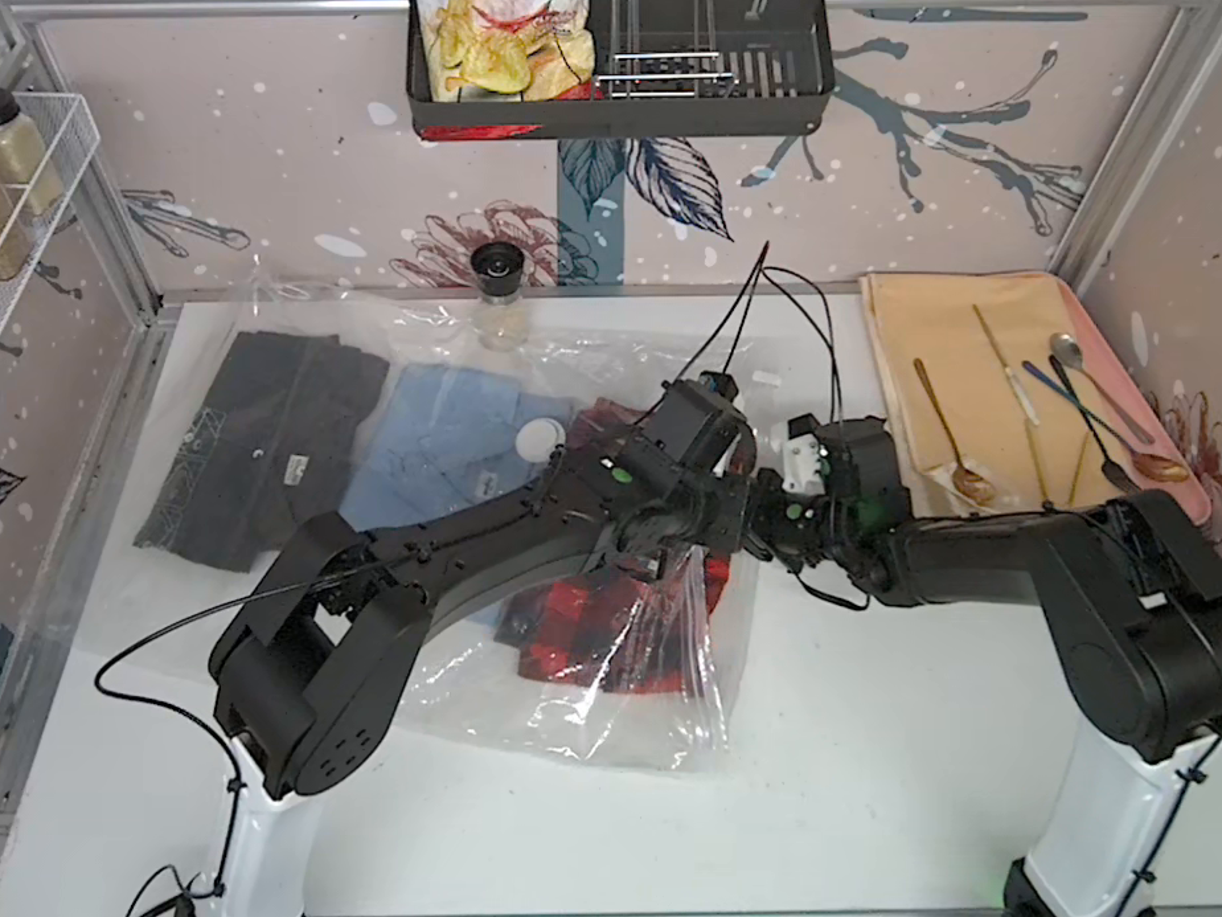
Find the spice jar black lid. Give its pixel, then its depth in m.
(4, 143), 0.820 m
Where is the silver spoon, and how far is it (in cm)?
(1066, 351), 115.4 cm
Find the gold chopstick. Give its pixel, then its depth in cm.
(1032, 420), 109.7 cm
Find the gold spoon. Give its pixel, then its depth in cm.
(921, 380), 114.2 cm
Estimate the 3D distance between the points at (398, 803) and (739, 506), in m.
0.401
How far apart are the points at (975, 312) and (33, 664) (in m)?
1.141
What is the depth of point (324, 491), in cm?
100.0
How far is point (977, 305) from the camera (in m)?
1.209
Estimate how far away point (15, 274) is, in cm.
81.9
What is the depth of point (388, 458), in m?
1.042
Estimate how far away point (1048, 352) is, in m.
1.156
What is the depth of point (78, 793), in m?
0.853
